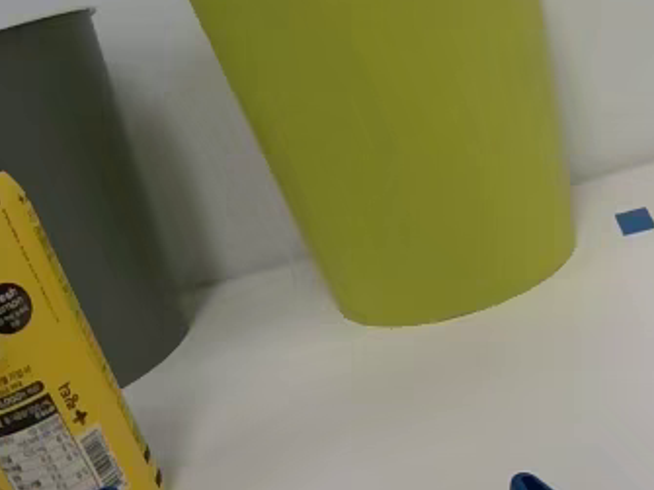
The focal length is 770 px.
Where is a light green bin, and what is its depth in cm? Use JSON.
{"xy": [397, 59], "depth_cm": 37.8}
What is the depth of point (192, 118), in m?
0.60
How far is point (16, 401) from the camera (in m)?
0.30
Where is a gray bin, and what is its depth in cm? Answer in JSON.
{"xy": [47, 108], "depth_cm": 44.8}
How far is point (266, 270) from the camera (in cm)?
63.5
